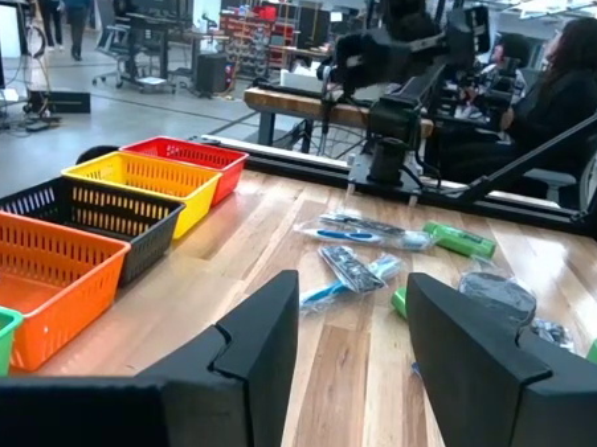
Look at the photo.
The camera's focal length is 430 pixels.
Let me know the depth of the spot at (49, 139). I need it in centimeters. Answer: Approximately 366.3 cm.
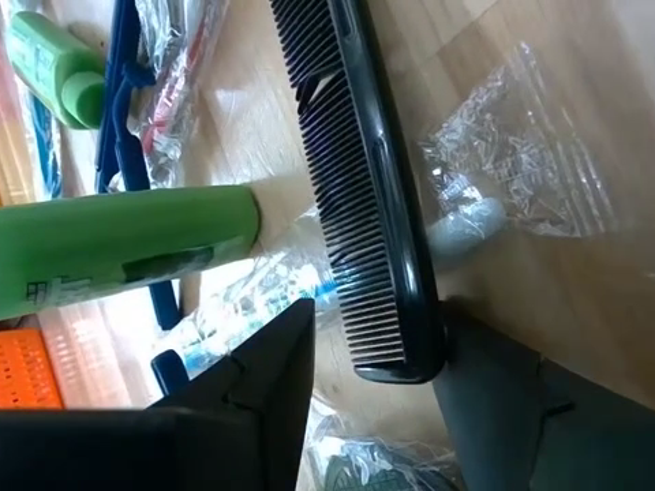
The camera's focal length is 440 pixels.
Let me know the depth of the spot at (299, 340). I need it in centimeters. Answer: Approximately 8.2 cm.
